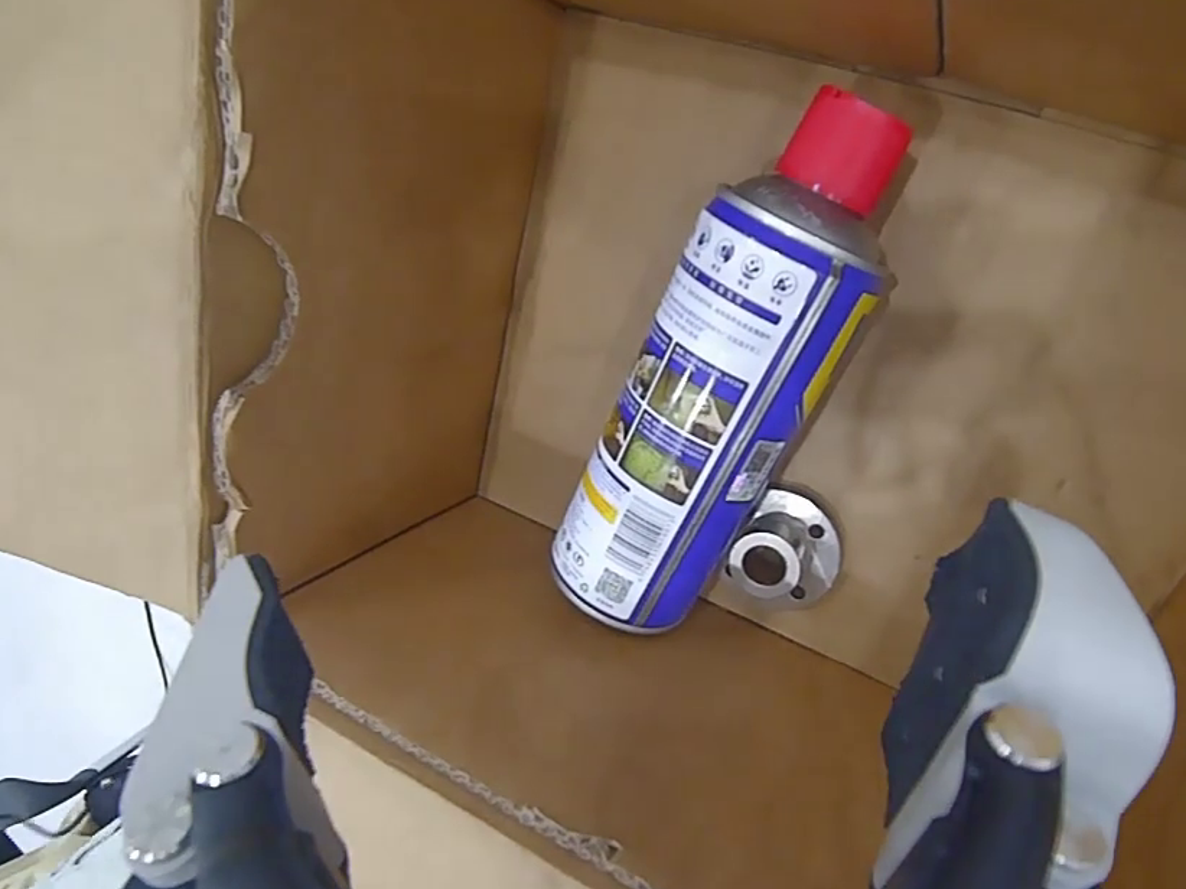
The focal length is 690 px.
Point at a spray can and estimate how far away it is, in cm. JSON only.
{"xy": [776, 285], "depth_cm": 20.1}
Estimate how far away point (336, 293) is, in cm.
21.9
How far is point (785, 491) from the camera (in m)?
0.28
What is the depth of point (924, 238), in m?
0.23
